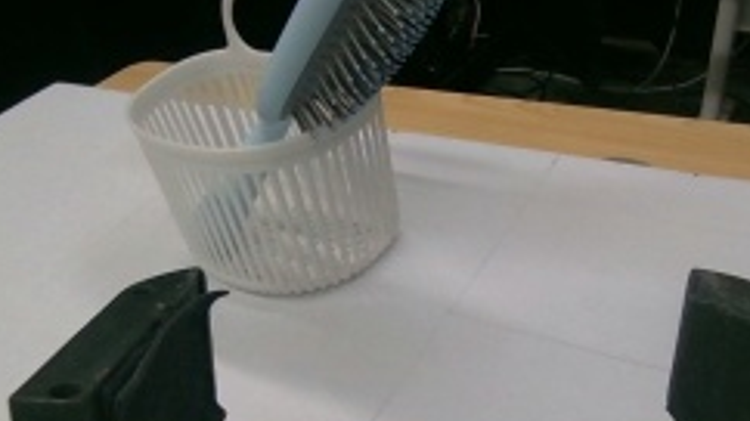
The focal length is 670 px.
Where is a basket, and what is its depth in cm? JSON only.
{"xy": [283, 205], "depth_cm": 30.8}
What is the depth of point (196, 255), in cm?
36.5
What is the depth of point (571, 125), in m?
0.480
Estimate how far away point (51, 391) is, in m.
0.069
